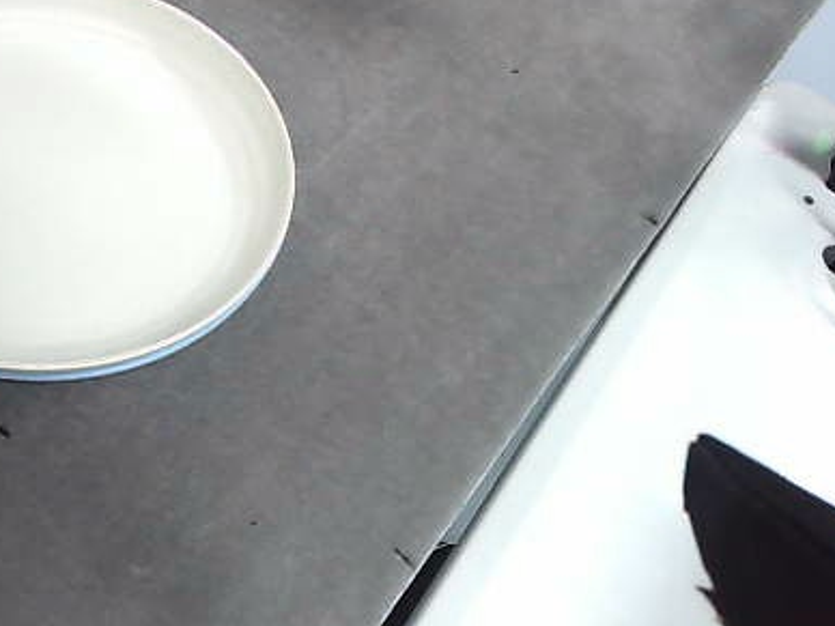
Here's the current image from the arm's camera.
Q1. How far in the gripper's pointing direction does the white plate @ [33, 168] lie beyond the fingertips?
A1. 299mm.

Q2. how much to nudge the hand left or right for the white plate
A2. 128mm to the left.

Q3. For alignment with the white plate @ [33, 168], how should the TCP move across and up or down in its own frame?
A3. 128mm to the left and 50mm down.

